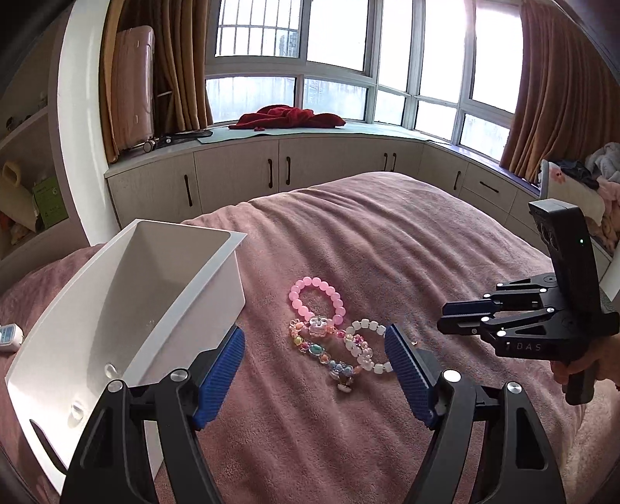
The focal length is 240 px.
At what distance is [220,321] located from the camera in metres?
0.223

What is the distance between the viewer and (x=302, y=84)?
1.277 meters

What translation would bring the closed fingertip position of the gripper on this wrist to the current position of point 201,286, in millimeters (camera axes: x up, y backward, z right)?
(21, -36, -84)

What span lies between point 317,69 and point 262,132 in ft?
2.890

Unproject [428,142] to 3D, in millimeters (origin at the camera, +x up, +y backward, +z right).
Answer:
(831, -1281, 765)

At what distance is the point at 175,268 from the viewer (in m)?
0.281

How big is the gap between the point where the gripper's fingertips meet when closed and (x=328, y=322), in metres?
0.136

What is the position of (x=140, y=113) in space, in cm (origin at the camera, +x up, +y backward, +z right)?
(63.3, -62.3, -70.3)

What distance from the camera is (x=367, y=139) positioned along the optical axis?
1.092m

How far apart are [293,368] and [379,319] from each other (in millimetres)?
114

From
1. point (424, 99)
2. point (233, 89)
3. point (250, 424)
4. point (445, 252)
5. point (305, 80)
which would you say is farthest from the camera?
point (424, 99)

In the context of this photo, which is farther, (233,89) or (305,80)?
(305,80)

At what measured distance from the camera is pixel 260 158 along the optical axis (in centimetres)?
88.1

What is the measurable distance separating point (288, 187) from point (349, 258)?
0.791 meters

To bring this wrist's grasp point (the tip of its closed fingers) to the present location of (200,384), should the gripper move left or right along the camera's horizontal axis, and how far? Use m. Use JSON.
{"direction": "left", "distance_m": 0.040}

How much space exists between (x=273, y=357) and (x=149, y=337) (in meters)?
0.129

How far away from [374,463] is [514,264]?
0.403 metres

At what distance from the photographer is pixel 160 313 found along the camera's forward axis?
0.859 ft

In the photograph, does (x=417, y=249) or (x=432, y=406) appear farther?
(x=417, y=249)

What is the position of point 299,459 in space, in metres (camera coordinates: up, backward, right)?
(-0.155, -0.147, -0.010)

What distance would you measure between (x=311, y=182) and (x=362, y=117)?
115.7 centimetres

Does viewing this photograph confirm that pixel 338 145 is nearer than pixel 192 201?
No

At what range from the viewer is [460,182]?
1.205 meters

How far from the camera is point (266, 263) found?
12.98 inches

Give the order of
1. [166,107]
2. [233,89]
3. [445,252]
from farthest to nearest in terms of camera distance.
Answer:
1. [233,89]
2. [166,107]
3. [445,252]

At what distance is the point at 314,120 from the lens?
1.088 metres

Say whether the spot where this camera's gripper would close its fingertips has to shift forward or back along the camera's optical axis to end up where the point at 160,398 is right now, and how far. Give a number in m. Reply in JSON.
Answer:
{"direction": "back", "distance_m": 0.071}
